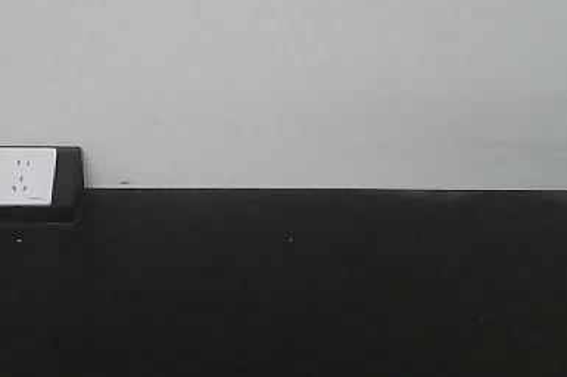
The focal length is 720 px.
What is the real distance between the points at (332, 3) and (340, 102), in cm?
13.9
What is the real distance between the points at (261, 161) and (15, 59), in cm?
36.6
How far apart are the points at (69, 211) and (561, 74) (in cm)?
68.7
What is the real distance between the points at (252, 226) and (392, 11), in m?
0.33
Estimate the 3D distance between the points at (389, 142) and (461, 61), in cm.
14.6
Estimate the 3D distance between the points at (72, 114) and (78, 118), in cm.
1.0
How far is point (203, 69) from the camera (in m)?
0.97
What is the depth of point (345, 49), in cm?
96.0
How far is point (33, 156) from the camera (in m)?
0.99
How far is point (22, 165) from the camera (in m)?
0.98
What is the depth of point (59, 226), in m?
0.96
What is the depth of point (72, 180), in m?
0.98
